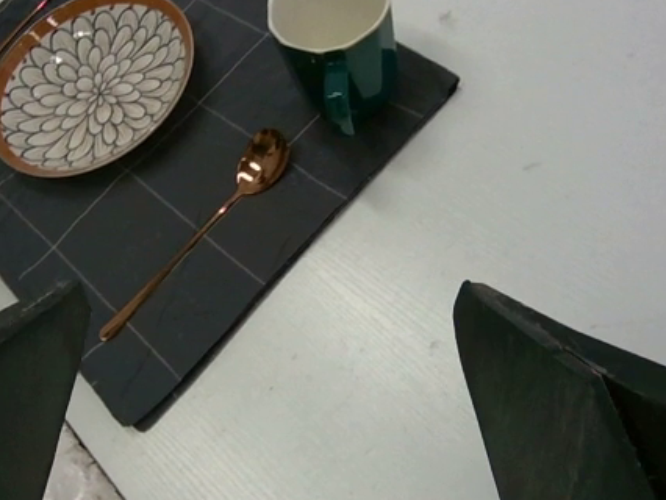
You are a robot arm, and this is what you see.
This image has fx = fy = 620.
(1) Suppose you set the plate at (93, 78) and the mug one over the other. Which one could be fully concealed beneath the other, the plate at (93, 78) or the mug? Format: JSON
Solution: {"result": "the mug"}
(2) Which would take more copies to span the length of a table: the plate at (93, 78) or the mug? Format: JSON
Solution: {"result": "the mug"}
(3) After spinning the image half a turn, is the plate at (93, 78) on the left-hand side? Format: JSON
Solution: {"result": "no"}
